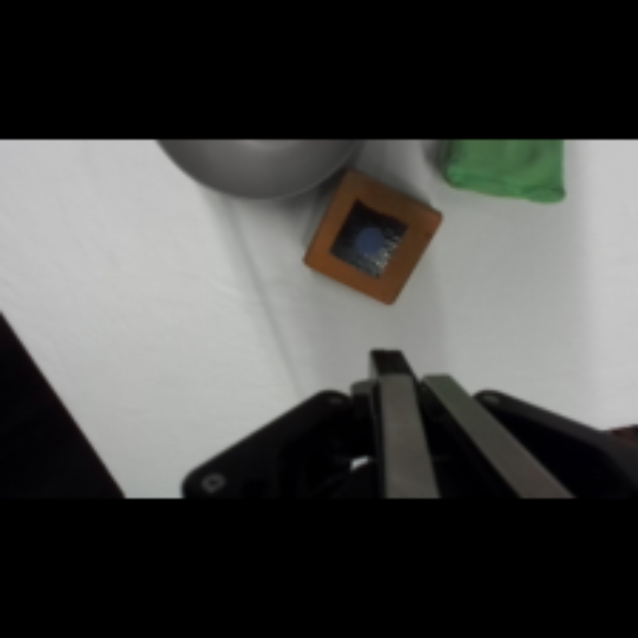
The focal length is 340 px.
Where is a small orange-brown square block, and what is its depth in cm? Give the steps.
Location: (374, 234)
Opposite edges: (349, 286), (396, 192)
Apparent span = √((396 - 349)² + (286 - 192)²) = 105 px
Real span ≈ 8.7 cm
Distance = focal length × real span / apparent span = 340 × 8.7 / 105 = 28.2 cm
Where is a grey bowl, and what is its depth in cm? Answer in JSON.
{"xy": [252, 169], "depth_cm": 29.9}
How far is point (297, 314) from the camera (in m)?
0.36
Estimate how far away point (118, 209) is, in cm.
33.9
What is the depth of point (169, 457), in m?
0.45
